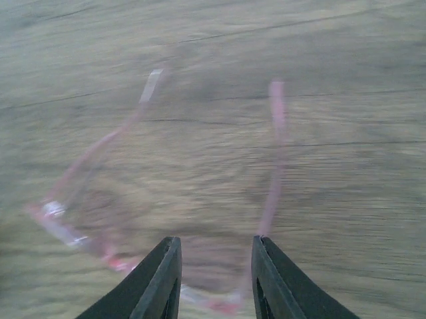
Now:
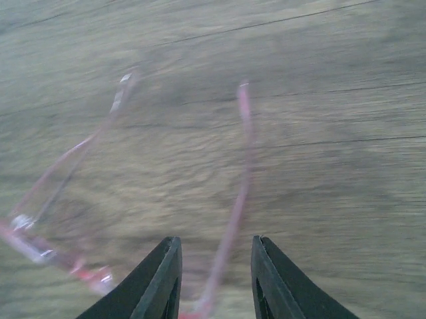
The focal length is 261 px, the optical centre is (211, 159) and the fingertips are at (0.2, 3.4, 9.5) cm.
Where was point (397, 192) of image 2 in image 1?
out of view
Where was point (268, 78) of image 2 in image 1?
[298, 77]
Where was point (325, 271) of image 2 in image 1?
[357, 270]
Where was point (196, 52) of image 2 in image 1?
[225, 50]
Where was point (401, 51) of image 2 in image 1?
out of view
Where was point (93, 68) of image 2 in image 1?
[120, 61]
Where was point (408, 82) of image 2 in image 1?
out of view
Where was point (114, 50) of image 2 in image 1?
[141, 45]
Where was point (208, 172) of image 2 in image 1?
[237, 168]
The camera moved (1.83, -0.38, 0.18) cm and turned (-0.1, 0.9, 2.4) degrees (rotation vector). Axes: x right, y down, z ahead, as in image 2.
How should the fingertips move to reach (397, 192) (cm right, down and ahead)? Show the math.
In image 1: out of view, so can't triangulate
Depth ≈ 14.8 cm
Right of the camera ≈ 10.7 cm
Down from the camera ≈ 1.9 cm
Offset = (right, down, depth) - fingertips = (10.7, 1.9, 14.8) - (0.2, 3.4, 9.5) = (10.5, -1.5, 5.3) cm
Between the fingers? no
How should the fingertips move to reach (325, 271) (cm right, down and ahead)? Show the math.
In image 1: (357, 270)
Lens distortion: small
With the camera's turn undone = (357, 270) rotated by (0.1, -0.9, -2.4) degrees = (356, 262)
Shift in x = 356 - 325 = 31 px
Pixels from centre = 356 - 211 = 145 px
Depth = (focal length × move right - pixels from centre × move ahead) / shift = (261 × 1.83 - 145 × 0.18) / 31 = (477.63 - 26.1) / 31 = 451.53 / 31 = 14.6 cm
Right of the camera ≈ 6.5 cm
Down from the camera ≈ 6.4 cm
Offset = (right, down, depth) - fingertips = (6.5, 6.4, 14.6) - (0.2, 3.4, 9.5) = (6.3, 3.0, 5.1) cm
Between the fingers? no
